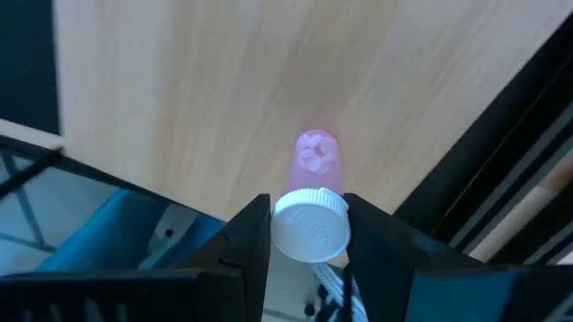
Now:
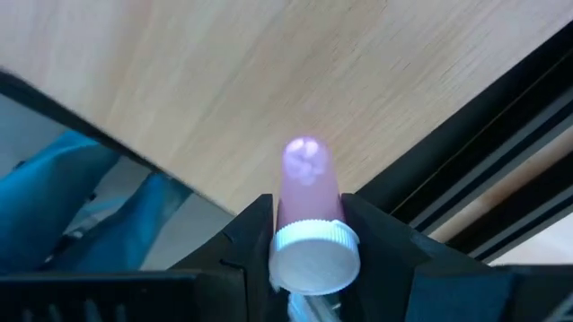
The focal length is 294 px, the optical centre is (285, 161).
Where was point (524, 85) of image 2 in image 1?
[559, 62]
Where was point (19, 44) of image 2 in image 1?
[91, 144]
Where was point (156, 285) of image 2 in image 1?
on the gripper
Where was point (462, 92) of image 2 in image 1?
[478, 98]
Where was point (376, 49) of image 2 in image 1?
[380, 81]
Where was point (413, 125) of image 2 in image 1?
[436, 138]
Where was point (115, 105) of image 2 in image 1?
[168, 174]
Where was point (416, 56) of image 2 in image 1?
[420, 78]
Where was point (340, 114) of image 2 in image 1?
[362, 143]
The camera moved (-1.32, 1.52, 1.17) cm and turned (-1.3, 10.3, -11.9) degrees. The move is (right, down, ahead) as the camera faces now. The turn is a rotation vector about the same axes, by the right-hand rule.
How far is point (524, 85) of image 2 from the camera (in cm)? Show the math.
Same point in image 1: (559, 62)
Lens distortion: small
Corrected for the turn = (559, 62) rotated by (1.3, -10.3, 11.9) degrees = (487, 115)
Shift in x = 487 - 524 = -37 px
Pixels from centre = 487 - 285 = 202 px
Depth = (focal length × move right - pixels from centre × move ahead) / shift = (294 × (-1.32) - 202 × 1.17) / (-37) = (-388.08 - 236.34) / (-37) = -624.42 / (-37) = 16.9 cm
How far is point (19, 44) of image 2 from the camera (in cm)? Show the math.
Same point in image 1: (91, 144)
Lens distortion: small
Corrected for the turn = (91, 144) rotated by (1.3, -10.3, 11.9) degrees = (14, 82)
Shift in y = 82 - 44 = 38 px
Pixels from centre = 82 - 161 = -79 px
Depth = (focal length × move down - pixels from centre × move ahead) / shift = (294 × 1.52 - (-79) × 1.17) / 38 = (446.88 - (-92.43)) / 38 = 539.31 / 38 = 14.2 cm
